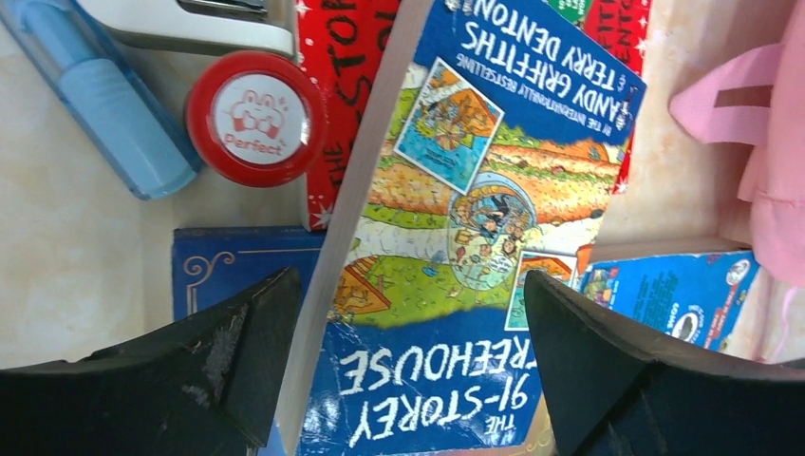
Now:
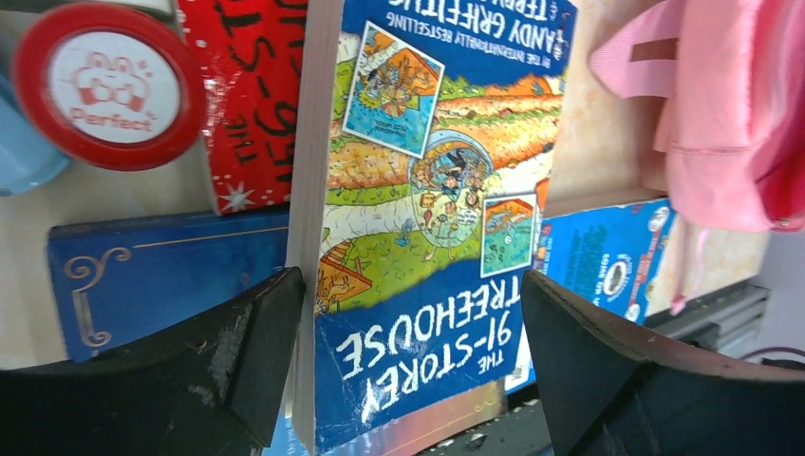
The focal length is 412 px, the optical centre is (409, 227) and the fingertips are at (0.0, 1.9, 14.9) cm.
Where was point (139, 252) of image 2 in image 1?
[241, 257]
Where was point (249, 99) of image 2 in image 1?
[346, 129]
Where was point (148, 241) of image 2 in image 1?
[250, 248]
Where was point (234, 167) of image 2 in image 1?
[327, 189]
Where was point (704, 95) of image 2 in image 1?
[799, 146]
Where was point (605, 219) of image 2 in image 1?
[676, 267]
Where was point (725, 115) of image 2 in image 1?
out of view
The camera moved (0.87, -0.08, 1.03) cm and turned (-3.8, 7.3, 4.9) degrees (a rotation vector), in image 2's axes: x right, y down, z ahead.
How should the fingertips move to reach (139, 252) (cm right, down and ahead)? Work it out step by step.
Match in image 1: (241, 257)
Lens distortion: too large to triangulate
Estimated depth ≈ 13.7 cm
Right of the camera = (x - centre x) × depth / focal length = (139 - 409) × 13.7 / 412 = -9.0 cm
Down from the camera = (y - centre y) × depth / focal length = (252 - 227) × 13.7 / 412 = 0.8 cm
From the fingertips = (right, down, depth) - fingertips = (-9.0, 0.8, 13.7) - (0.0, 1.9, 14.9) = (-9.0, -1.1, -1.2) cm
Between the fingers? no
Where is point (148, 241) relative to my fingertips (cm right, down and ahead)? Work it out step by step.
Match in image 1: (250, 248)
Lens distortion: small
Without the rotation = (250, 248) rotated by (3.8, -7.3, -4.9) degrees = (188, 238)
Shift in x = 188 - 148 = 40 px
Pixels from centre = 188 - 409 = -221 px
Depth = (focal length × move right - pixels from centre × move ahead) / shift = (412 × 0.87 - (-221) × 1.03) / 40 = (358.44 - (-227.63)) / 40 = 586.07 / 40 = 14.7 cm
Right of the camera = (x - centre x) × depth / focal length = (148 - 409) × 14.7 / 412 = -9.3 cm
Down from the camera = (y - centre y) × depth / focal length = (241 - 227) × 14.7 / 412 = 0.5 cm
From the fingertips = (right, down, depth) - fingertips = (-9.3, 0.5, 14.7) - (0.0, 1.9, 14.9) = (-9.3, -1.4, -0.2) cm
Between the fingers? no
